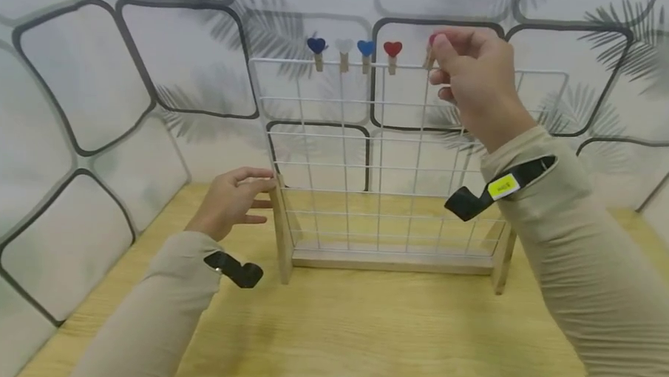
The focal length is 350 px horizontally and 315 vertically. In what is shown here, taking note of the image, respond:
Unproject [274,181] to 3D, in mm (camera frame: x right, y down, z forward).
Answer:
(-82, -11, 506)

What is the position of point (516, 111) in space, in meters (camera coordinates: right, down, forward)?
(0.155, -0.073, 0.290)

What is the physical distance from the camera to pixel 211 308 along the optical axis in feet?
1.831

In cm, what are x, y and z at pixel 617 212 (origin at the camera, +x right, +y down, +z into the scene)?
(61.3, 5.6, 70.1)

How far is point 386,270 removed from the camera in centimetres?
59.2

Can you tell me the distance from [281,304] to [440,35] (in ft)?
1.512

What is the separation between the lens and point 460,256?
569 millimetres

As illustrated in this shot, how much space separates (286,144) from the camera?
0.704 metres

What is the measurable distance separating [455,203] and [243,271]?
0.880ft

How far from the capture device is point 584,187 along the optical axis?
0.253m

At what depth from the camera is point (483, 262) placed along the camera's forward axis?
568 mm

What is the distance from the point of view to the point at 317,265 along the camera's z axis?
1.990 ft

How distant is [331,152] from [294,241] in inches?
8.17

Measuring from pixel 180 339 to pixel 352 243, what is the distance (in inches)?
11.99

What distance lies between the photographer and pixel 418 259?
1.906ft

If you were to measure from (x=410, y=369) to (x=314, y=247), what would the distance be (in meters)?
0.256

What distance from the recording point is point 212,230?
1.419 ft

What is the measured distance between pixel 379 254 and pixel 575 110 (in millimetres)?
427
